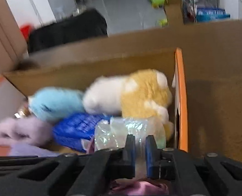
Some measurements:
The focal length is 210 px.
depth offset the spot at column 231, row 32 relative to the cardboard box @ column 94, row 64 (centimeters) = 7.6
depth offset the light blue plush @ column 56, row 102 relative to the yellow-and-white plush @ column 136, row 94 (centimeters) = 4.1
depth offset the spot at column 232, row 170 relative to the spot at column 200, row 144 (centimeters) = -15.0
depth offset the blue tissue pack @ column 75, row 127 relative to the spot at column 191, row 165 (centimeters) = 16.9
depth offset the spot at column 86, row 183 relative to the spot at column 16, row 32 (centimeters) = -41.1
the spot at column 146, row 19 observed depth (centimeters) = 229.1
